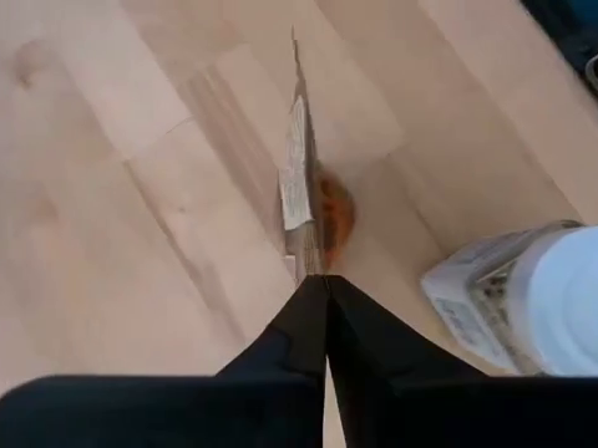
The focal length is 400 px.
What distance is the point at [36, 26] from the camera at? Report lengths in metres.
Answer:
Roughly 0.235 metres.
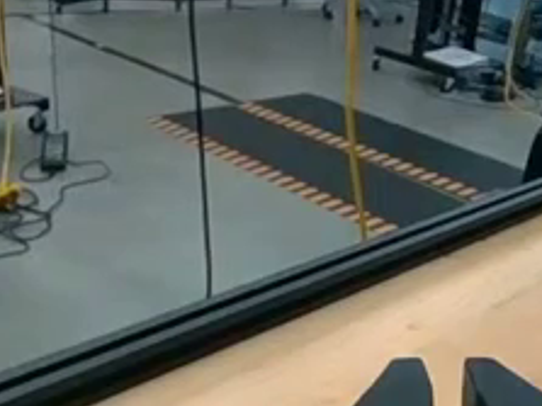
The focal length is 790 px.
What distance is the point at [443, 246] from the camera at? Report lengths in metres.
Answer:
Roughly 0.531 metres.
